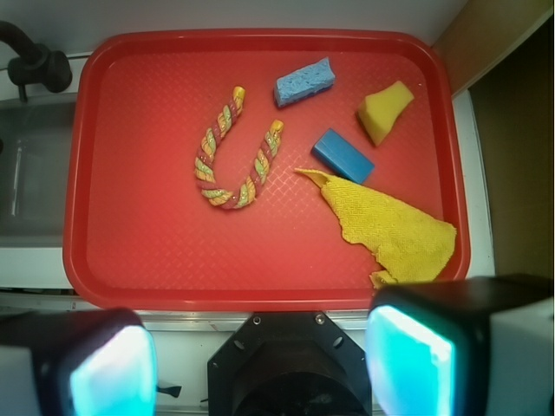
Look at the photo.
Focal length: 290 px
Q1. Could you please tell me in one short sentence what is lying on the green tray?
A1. The tray is actually red, and it holds a twisted rope, a yellow cloth, a yellow foam piece and two blue blocks.

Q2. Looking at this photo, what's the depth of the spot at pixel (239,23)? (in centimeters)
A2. 29.3 cm.

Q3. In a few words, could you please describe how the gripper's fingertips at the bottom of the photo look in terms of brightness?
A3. Brightly glowing, blurry and overexposed

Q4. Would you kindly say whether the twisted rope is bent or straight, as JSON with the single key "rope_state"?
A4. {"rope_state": "bent"}

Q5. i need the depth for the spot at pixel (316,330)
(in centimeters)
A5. 25.5 cm.

